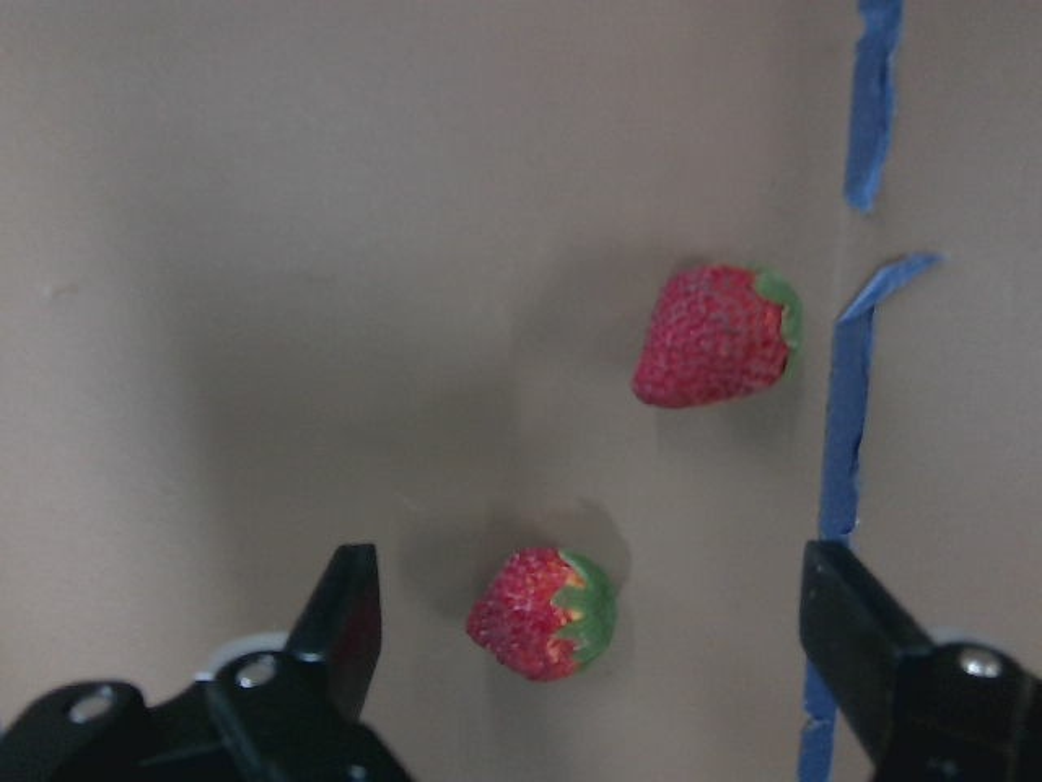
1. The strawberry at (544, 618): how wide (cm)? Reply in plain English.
Edge to edge, the strawberry at (544, 618) spans 3.1 centimeters.
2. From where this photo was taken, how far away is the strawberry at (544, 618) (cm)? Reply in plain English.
The distance from the camera to the strawberry at (544, 618) comes out to 17.8 centimeters.
